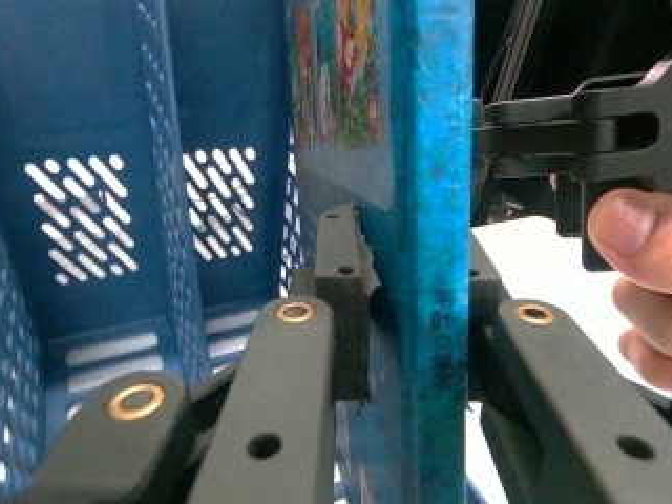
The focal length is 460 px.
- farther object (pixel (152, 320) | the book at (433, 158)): pixel (152, 320)
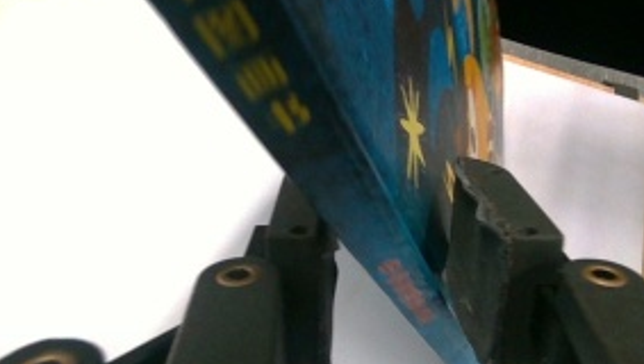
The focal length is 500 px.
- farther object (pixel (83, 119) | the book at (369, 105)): pixel (83, 119)
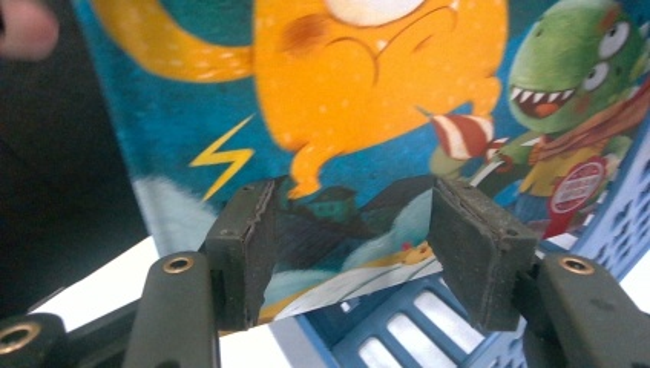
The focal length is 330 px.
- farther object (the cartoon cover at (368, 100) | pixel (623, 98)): pixel (623, 98)
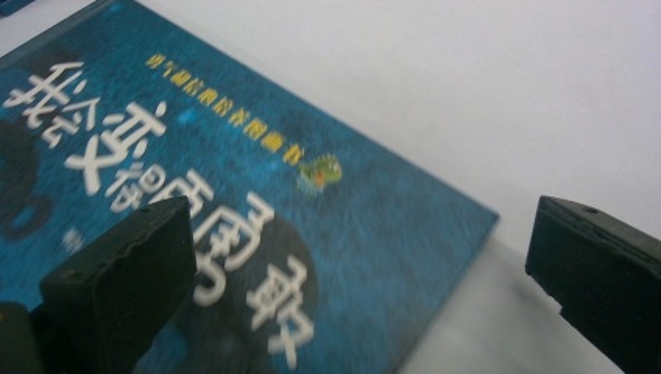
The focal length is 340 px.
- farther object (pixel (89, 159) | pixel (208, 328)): pixel (89, 159)
